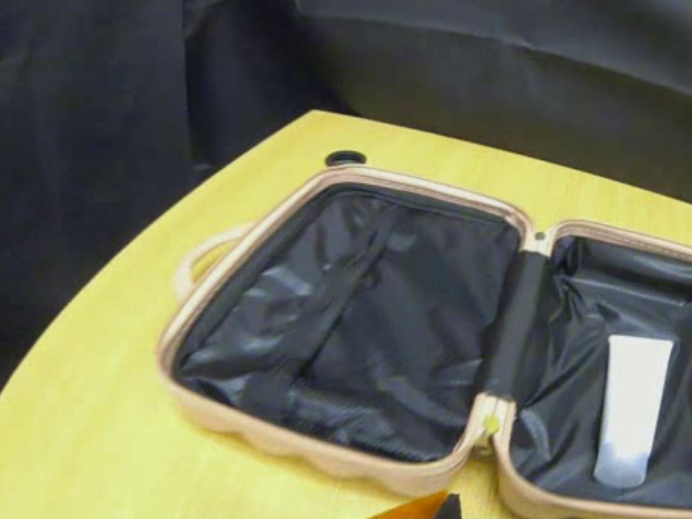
Estimate the real-world distance between the spot at pixel column 344, row 157 and the spot at pixel column 228, row 70. Give it in centimeters. Just the number.
Answer: 33.9
What's the depth to the spot at pixel column 344, row 157? Give it in centimeters. Just the number.
Answer: 62.4
The open suitcase @ column 338, row 333 is how far from the spot at pixel column 607, row 438? Give it in centimeters. Just the number.
Answer: 20.5
Estimate the distance from the camera to the open suitcase @ column 338, row 333. Give it in centimeters. Just the number.
Answer: 33.2
Need to know the nearer one: the spot at pixel column 240, row 324 or the spot at pixel column 405, row 238.
Answer: spot at pixel column 240, row 324
How far off is the spot at pixel column 604, row 431 from whoever took this picture? Give it in centimeters. Just the number.
Answer: 28.2
What's the depth to the spot at pixel column 399, row 168? Give it in centimeters. Just the number.
Answer: 61.8
distance camera the spot at pixel column 607, row 438
Give it in centimeters. Just the number.
Answer: 27.5
